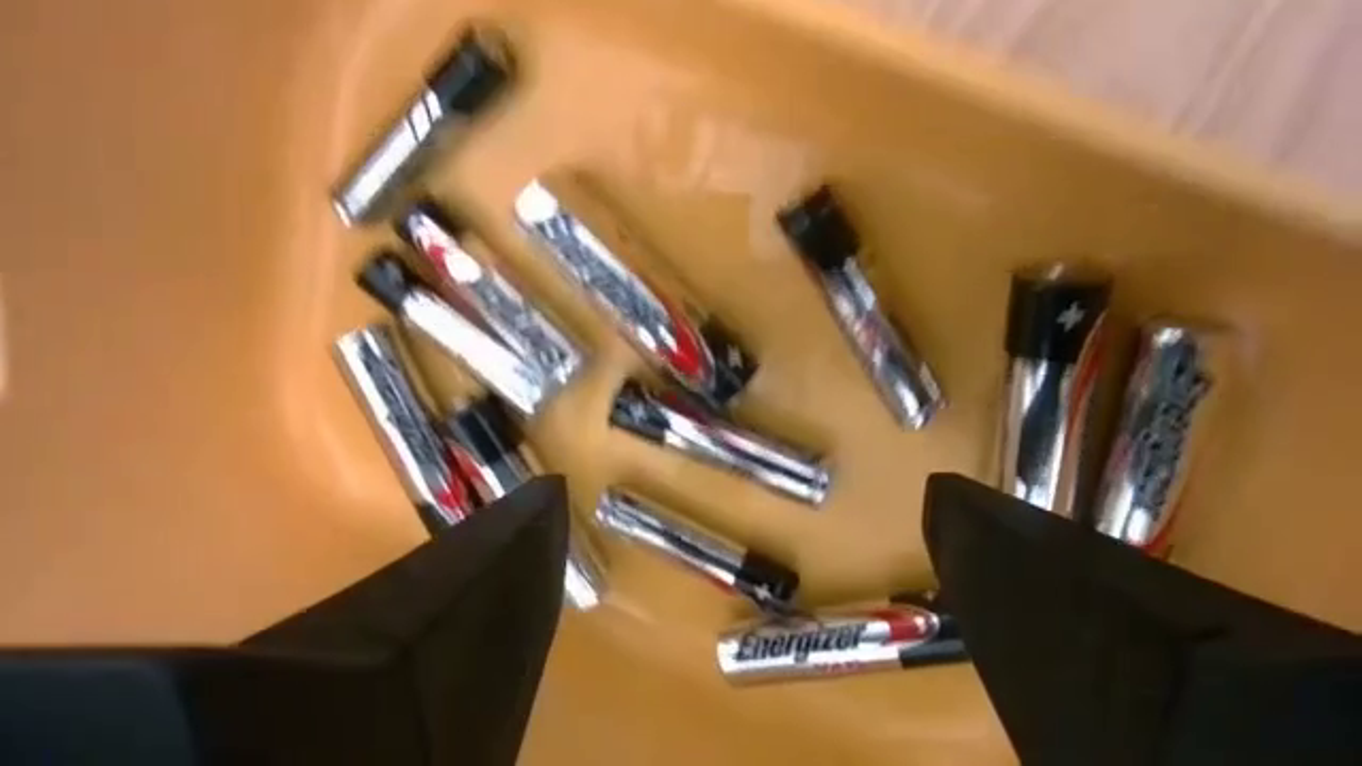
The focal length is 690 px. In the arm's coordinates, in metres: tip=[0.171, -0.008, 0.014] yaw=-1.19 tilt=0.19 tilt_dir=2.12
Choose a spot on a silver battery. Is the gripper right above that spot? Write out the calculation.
Silver battery: pixel (1180, 360)
Going straight down, the gripper lands at: (764, 441)
Offset right in the picture ≈ 0.068 m
Offset up in the picture ≈ 0.020 m
Picture right, in the arm's axes = (cos(yaw), sin(yaw)) = (cos(-1.19), sin(-1.19)) = (0.372, -0.928)
Picture up, in the arm's axes = (-sin(yaw), cos(yaw)) = (0.928, 0.372)
Move = offset right × picture right + offset up × picture up = 0.068 × (0.372, -0.928) + 0.020 × (0.928, 0.372) = (0.044, -0.056) m
Target = tip + move = (0.171, -0.008) + (0.044, -0.056) = (0.215, -0.064) m
Length of the move = √(0.044² + (-0.056)²) = 0.071 m
Lined up (within 0.02 m)? 0.071 ≥ 0.02, so no
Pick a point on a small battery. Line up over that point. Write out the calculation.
Small battery: pixel (750, 573)
Going straight down, the gripper lands at: (764, 441)
Offset right in the picture ≈ -0.002 m
Offset up in the picture ≈ -0.028 m
Picture right, in the arm's axes = (cos(yaw), sin(yaw)) = (cos(-1.19), sin(-1.19)) = (0.372, -0.928)
Picture up, in the arm's axes = (-sin(yaw), cos(yaw)) = (0.928, 0.372)
Move = offset right × picture right + offset up × picture up = -0.002 × (0.372, -0.928) + (-0.028) × (0.928, 0.372) = (-0.027, -0.009) m
Target = tip + move = (0.171, -0.008) + (-0.027, -0.009) = (0.144, -0.017) m
Length of the move = √((-0.027)² + (-0.009)²) = 0.028 m
Lined up before moving (within 0.02 m)? 0.028 ≥ 0.02, so no
